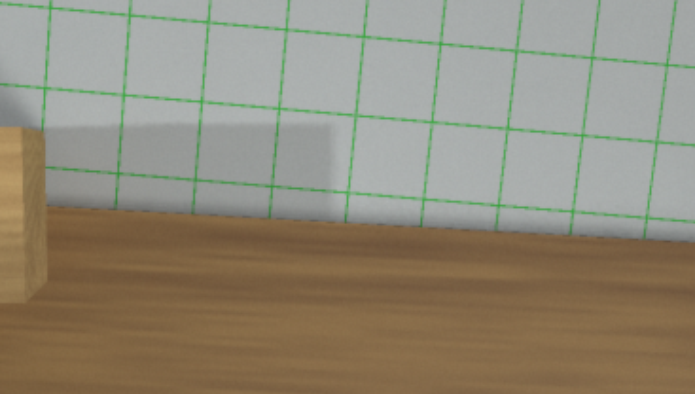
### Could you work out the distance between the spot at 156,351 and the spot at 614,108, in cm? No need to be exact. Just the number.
17

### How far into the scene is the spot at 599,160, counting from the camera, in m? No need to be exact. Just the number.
0.33

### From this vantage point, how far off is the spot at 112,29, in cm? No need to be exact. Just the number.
30

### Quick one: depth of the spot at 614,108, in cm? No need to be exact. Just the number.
33

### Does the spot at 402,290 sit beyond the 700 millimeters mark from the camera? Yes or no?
No

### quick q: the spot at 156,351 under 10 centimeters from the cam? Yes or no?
No

